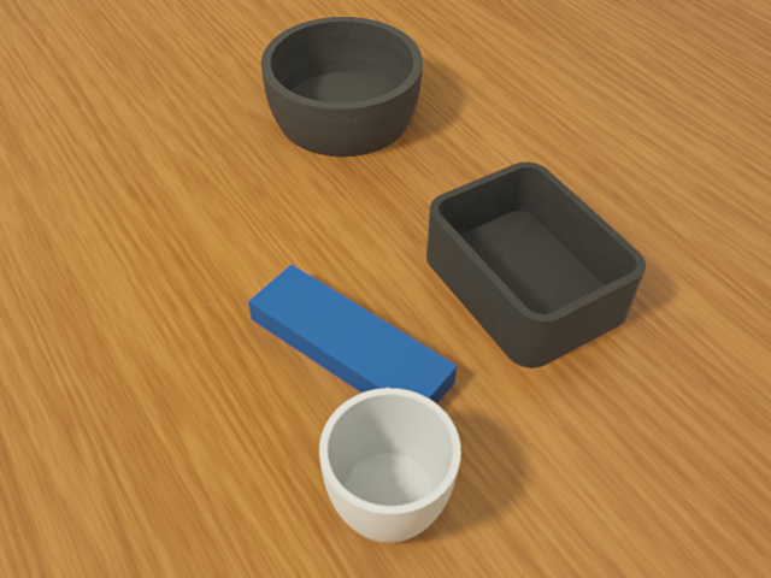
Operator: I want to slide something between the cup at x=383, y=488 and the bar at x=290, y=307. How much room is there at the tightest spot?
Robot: about 0.011 meters
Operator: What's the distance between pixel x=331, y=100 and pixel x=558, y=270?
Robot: about 0.167 meters
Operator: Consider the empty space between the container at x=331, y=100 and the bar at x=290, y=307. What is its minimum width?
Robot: about 0.085 meters
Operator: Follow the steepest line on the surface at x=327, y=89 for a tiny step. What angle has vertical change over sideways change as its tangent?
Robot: about 0°
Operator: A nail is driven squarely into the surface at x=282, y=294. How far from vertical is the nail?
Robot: about 0°
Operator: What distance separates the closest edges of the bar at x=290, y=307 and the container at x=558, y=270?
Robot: about 0.027 meters
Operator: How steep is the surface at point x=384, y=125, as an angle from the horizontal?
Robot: about 84°
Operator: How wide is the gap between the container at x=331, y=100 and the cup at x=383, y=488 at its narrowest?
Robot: about 0.168 meters
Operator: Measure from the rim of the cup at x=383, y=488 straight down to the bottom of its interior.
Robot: about 0.033 meters
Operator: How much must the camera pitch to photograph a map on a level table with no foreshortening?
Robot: about 41°
